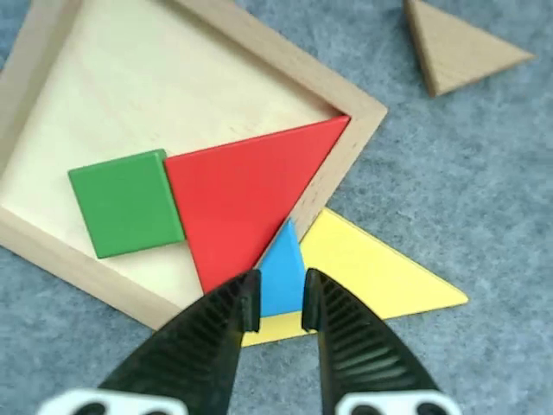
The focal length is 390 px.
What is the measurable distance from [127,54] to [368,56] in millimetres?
87

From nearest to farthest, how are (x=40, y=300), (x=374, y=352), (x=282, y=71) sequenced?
(x=374, y=352) < (x=282, y=71) < (x=40, y=300)

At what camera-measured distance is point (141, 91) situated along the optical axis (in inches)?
5.65

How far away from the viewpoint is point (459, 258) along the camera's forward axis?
0.16m

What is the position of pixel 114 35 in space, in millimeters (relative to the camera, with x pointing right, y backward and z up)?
(-62, -140, 61)

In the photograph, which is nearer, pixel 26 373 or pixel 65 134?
pixel 65 134

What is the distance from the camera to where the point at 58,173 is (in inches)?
5.94

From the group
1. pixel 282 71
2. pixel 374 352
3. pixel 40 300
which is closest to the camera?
pixel 374 352

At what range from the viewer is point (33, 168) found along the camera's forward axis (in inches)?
5.93

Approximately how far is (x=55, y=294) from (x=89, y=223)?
0.04 metres

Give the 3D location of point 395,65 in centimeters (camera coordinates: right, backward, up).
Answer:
(3.9, -14.1, 5.1)

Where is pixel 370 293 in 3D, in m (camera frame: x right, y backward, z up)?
(0.032, -0.151, -0.033)

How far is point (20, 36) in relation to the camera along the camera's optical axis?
13.4 cm

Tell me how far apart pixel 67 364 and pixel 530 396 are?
0.658ft

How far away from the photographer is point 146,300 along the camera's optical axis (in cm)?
15.7

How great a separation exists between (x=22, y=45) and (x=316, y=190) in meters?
0.11

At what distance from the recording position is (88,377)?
0.558 feet

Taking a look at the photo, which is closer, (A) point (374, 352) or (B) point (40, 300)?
(A) point (374, 352)

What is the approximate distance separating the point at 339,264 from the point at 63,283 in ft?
0.37

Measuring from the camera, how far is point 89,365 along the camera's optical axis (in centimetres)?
16.9

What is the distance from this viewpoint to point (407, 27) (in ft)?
0.45

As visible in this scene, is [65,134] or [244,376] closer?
[65,134]

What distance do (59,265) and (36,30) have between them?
0.282 feet
